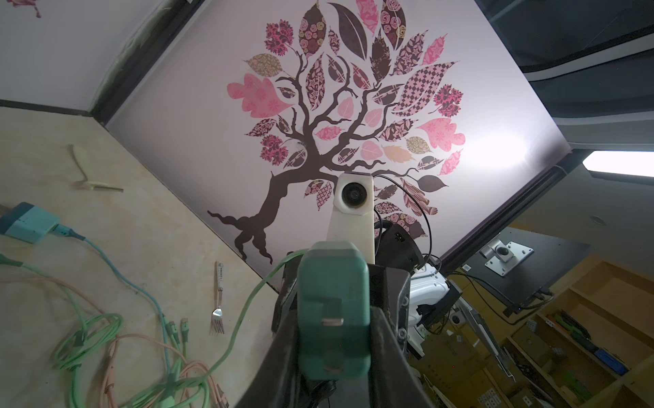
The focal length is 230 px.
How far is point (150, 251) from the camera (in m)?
0.460
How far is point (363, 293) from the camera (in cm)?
8.2
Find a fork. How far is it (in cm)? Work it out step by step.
Pixel: (217, 303)
Opposite edges: (216, 261), (217, 333)
Size in the image = sqrt((217 - 216)^2 + (333 - 261)^2) = 72 px
Actual size ≈ 16.7 cm
Distance from the camera = focal length * actual size / size in the image = 230 * 16.7 / 72 = 53.3 cm
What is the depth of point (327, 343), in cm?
8.1
